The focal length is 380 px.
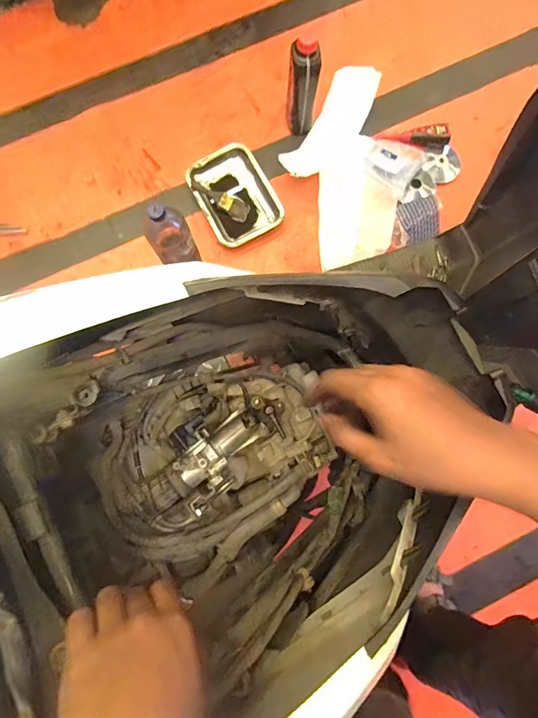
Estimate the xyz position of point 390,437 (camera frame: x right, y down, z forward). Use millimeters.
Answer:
(83, 54, 257)

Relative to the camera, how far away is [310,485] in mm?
703

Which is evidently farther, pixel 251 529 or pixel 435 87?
pixel 435 87

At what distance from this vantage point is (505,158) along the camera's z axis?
53.1 centimetres

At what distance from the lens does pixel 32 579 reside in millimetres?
276

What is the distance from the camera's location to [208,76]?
1107mm

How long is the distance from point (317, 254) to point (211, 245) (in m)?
0.285

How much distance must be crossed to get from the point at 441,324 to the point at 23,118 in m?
1.286

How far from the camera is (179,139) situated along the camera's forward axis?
1.083 meters

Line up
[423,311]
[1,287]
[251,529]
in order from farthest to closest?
[1,287] → [251,529] → [423,311]

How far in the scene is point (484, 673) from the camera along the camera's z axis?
1.725 feet

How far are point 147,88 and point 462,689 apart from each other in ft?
5.187

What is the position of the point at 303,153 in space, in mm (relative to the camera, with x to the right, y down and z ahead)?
(93, -554, 1012)

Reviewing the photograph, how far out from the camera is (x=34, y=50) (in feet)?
3.793

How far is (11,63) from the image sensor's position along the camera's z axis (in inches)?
44.92

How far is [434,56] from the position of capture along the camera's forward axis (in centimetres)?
121.8

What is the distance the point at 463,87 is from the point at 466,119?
250 millimetres

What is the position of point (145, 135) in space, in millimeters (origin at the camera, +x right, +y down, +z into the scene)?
(-348, -631, 1061)

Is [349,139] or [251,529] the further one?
[349,139]

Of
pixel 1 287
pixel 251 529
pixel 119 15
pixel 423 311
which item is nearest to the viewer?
pixel 423 311

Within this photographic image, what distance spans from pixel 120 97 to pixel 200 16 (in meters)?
0.413

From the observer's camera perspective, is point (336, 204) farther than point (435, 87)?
No

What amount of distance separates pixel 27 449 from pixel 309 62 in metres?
0.993
